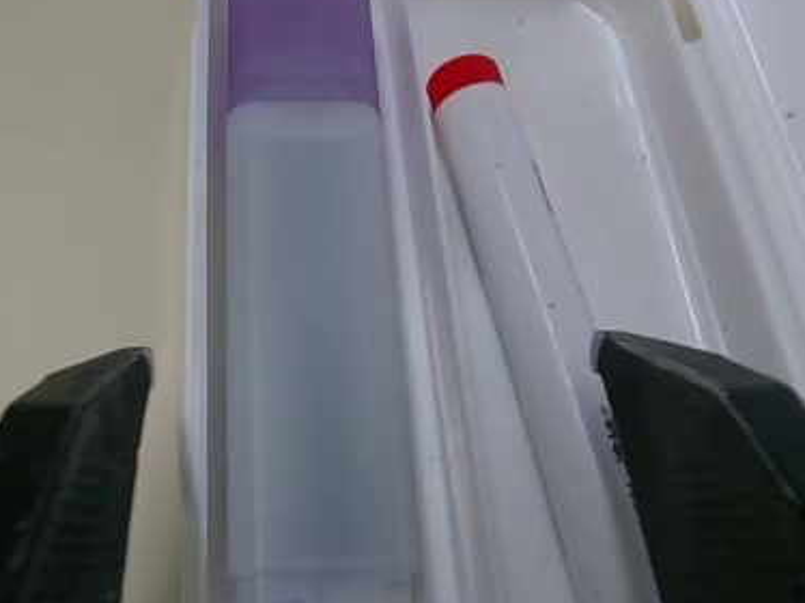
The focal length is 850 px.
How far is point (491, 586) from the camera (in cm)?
11.1
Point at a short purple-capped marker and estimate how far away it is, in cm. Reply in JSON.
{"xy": [311, 343], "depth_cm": 12.3}
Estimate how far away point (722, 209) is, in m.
0.138
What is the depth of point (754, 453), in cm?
6.9
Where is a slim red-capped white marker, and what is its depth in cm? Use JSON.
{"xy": [541, 304], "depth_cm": 12.6}
